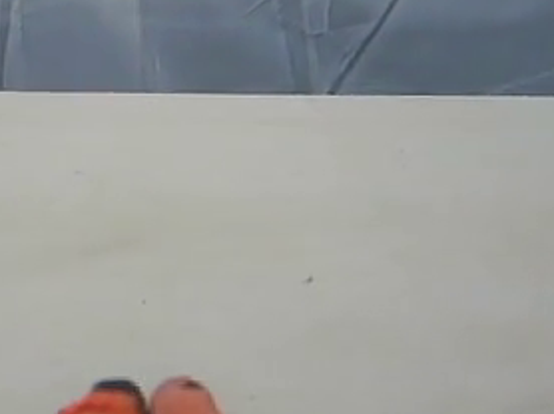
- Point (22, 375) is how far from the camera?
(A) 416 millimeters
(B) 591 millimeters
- (A)
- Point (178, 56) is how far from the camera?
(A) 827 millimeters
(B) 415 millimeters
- (A)
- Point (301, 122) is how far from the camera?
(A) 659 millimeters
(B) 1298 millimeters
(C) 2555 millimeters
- (A)
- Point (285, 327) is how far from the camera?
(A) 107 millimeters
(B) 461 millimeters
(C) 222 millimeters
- (B)
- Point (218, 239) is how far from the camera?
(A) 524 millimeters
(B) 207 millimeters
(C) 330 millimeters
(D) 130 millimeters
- (A)
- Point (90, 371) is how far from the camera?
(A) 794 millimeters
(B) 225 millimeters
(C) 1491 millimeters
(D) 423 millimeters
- (D)
